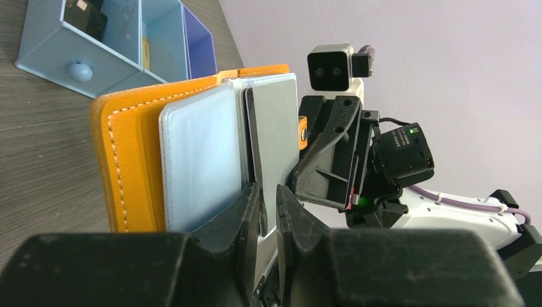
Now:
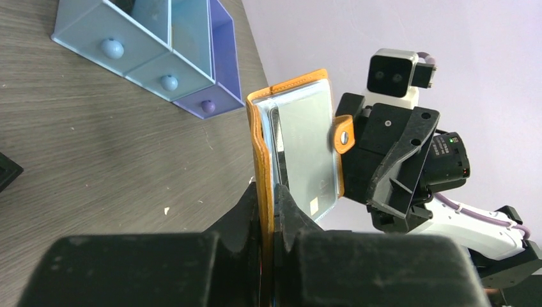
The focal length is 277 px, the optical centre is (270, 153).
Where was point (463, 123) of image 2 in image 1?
[451, 122]
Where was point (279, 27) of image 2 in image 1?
[263, 37]
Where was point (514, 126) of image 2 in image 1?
[503, 122]
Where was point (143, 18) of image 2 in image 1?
[115, 38]
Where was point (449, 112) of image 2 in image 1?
[435, 112]
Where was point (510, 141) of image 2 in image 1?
[500, 137]
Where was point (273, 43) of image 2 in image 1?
[258, 54]
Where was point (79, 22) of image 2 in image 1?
[42, 47]
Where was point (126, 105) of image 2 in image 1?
hidden
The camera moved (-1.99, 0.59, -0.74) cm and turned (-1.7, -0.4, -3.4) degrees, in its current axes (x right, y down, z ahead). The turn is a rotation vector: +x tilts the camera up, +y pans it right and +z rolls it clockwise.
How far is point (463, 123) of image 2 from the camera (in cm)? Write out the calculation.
Same point in image 1: (451, 122)
Lens distortion: small
With the camera's turn undone = (451, 122) rotated by (1.7, 0.4, 3.4) degrees = (456, 124)
Parallax in x = 456 - 463 = -7 px, too small to triangulate
Depth ≈ 68.5 cm
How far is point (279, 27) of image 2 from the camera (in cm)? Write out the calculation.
Same point in image 1: (263, 37)
Lens distortion: small
With the camera's turn undone = (263, 37) rotated by (1.7, 0.4, 3.4) degrees = (272, 27)
Parallax in x = 272 - 279 = -7 px, too small to triangulate
Depth ≈ 74.9 cm
